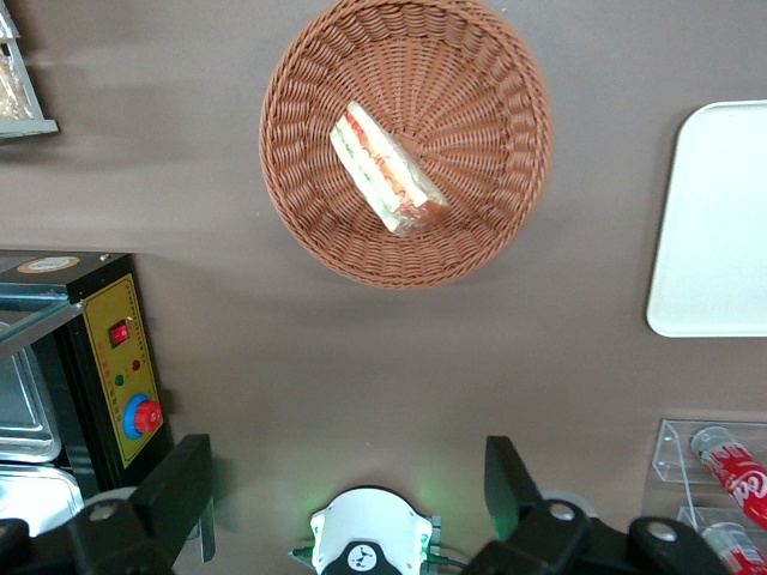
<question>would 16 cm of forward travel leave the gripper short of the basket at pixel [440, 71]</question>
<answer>yes</answer>
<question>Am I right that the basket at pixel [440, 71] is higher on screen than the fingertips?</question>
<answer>yes</answer>
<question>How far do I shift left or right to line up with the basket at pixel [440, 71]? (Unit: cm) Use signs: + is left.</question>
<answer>-7</answer>
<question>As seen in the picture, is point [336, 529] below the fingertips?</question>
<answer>yes</answer>
